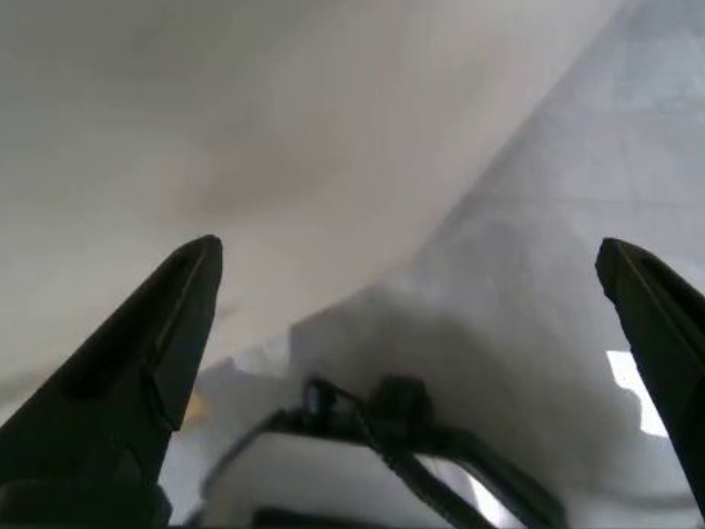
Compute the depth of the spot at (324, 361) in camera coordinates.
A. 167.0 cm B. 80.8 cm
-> B
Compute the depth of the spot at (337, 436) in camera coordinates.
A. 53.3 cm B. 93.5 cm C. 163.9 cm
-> A
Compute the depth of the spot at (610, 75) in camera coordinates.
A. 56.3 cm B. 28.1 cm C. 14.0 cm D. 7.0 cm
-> A
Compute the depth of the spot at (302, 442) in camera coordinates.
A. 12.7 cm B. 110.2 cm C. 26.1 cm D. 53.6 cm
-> D
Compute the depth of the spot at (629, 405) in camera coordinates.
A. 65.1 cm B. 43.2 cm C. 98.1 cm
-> A
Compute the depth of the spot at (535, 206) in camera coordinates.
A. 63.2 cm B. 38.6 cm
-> A
